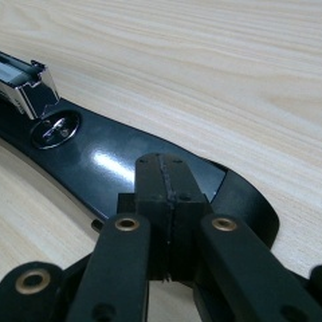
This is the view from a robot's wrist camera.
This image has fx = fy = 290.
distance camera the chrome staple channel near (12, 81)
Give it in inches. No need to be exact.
5 in or so.
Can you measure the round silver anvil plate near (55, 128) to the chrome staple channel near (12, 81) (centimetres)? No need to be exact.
Somewhere around 3 cm.
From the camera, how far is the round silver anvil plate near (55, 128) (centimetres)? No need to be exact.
14 cm.
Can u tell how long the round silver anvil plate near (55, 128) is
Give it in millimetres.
Approximately 26 mm.
